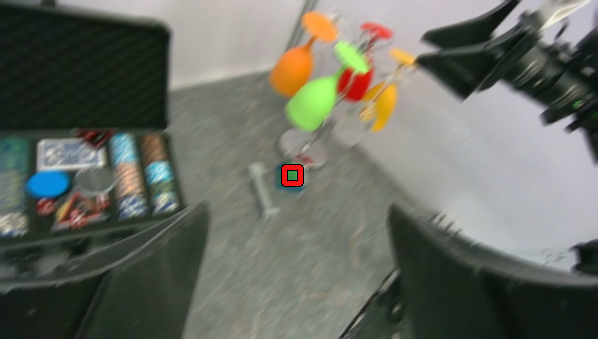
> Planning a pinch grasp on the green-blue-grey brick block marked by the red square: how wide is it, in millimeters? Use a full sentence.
The real-world width of the green-blue-grey brick block marked by the red square is close to 71 mm.
